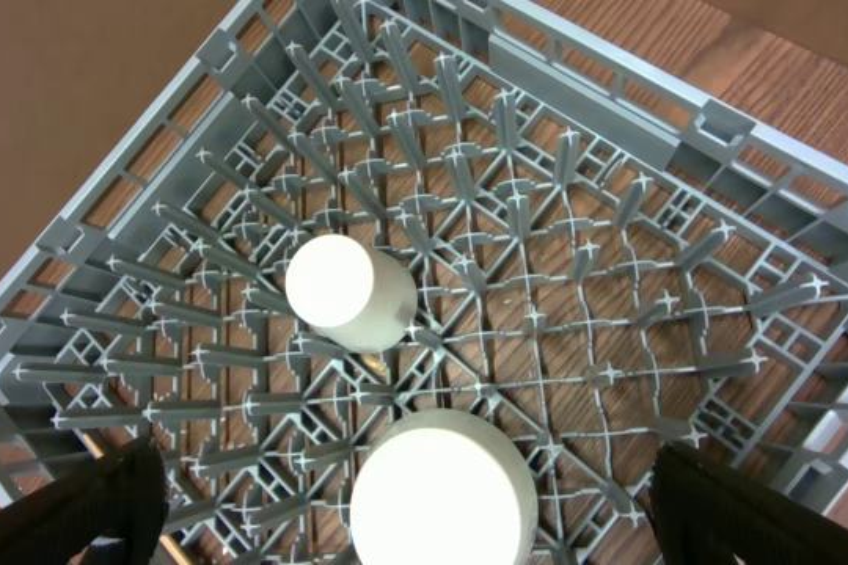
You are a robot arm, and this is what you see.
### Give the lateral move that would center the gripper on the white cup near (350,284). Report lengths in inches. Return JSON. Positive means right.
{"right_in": -1.4}

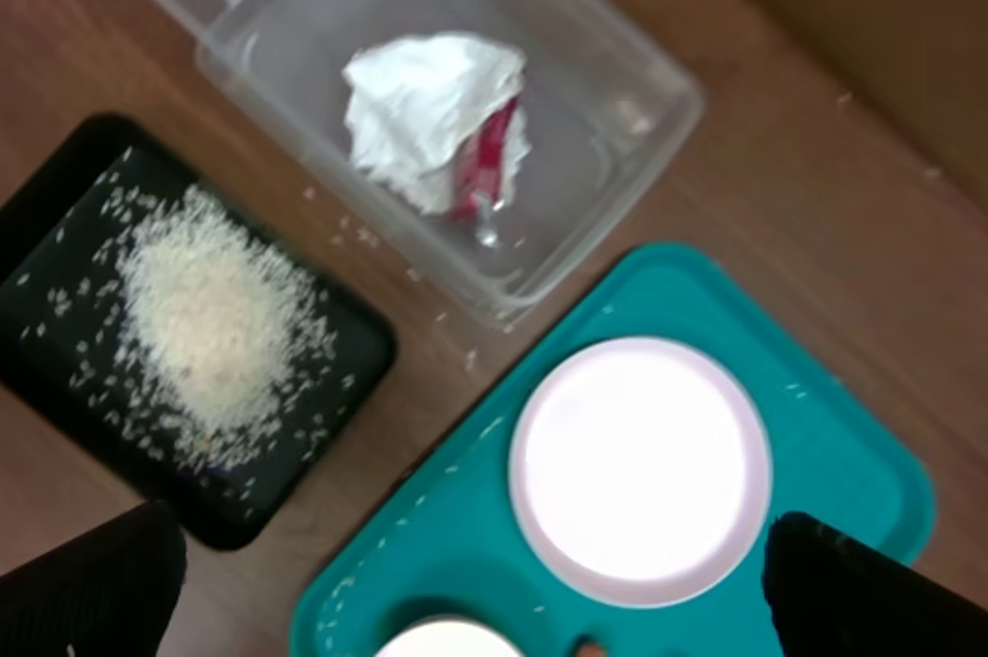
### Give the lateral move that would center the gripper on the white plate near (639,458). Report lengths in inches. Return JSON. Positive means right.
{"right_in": 4.7}

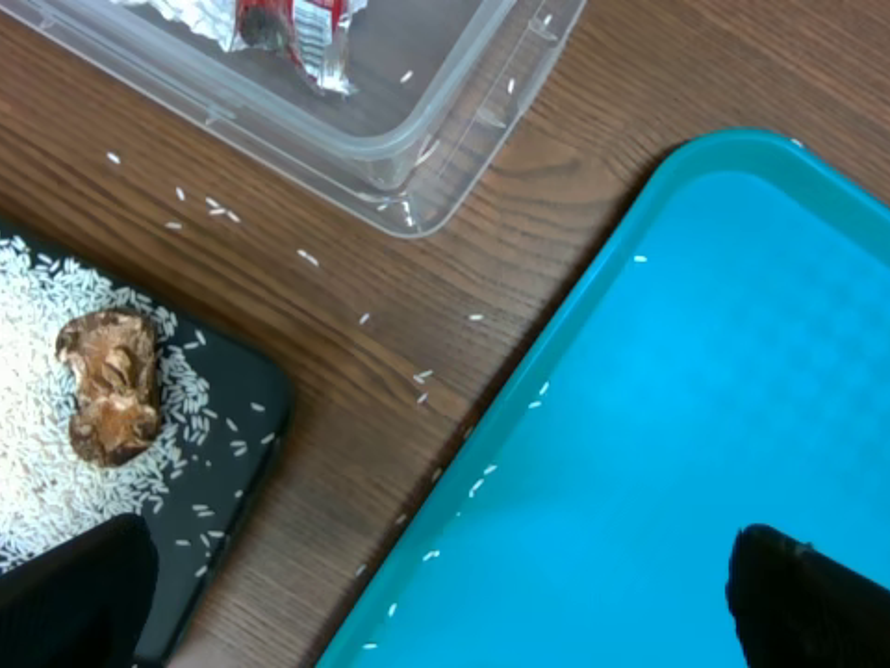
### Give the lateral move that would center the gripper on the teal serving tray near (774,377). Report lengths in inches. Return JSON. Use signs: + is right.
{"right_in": 6.1}

